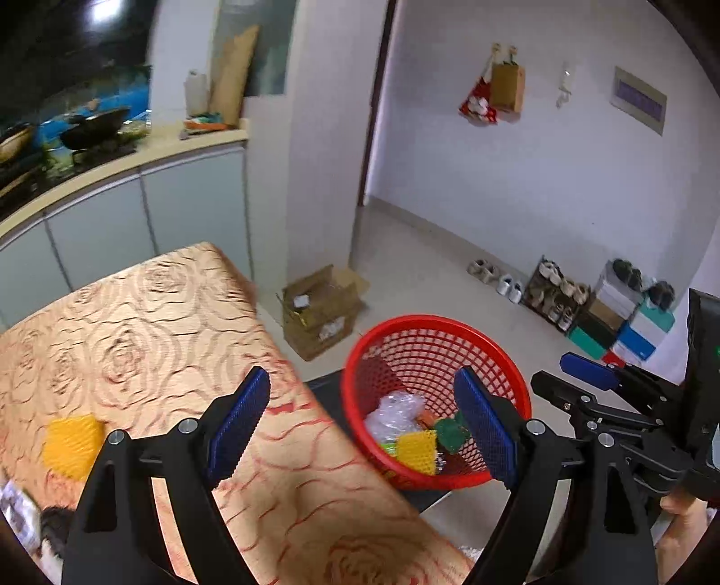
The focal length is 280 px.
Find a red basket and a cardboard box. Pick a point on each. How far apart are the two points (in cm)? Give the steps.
Red basket: at (416, 354), depth ≈ 35.7 cm
Cardboard box: at (313, 327), depth ≈ 97.3 cm
Gap in the image plane ≈ 23.9 cm
Depth gap = 97.3 − 35.7 = 61.6 cm
Distance = √(gap in the image plane² + depth gap²) = √(23.9² + 61.6²) = 66.1 cm
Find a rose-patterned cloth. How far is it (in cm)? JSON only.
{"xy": [138, 350], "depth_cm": 21.9}
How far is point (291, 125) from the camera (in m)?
0.630
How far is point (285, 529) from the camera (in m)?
0.136
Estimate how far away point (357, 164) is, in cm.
89.4
